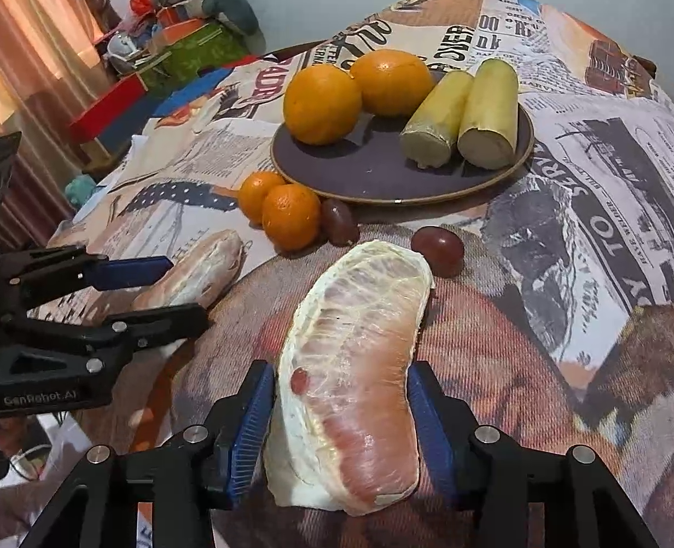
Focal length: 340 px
1. Any dark plate in view? (Y/N)
Y
